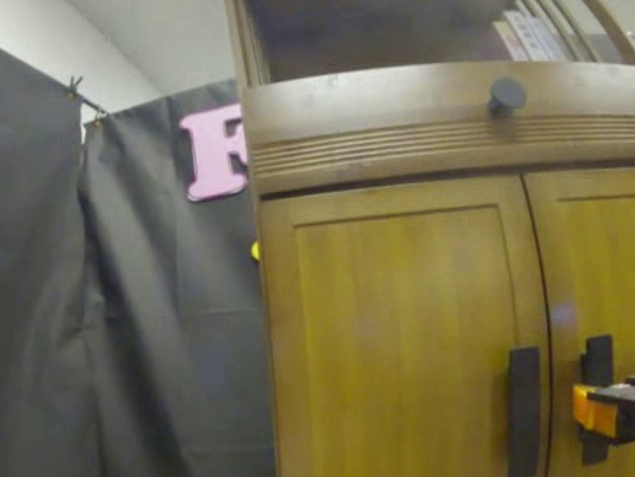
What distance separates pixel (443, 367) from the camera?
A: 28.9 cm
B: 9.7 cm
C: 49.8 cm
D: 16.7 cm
C

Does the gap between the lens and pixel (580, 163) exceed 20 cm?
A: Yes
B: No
A

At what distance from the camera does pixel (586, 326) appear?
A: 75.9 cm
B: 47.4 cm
B

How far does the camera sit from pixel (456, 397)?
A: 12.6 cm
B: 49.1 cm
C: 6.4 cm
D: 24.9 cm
B

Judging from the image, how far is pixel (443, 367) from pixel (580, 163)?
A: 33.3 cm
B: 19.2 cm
A

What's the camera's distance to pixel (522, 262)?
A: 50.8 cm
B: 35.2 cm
A

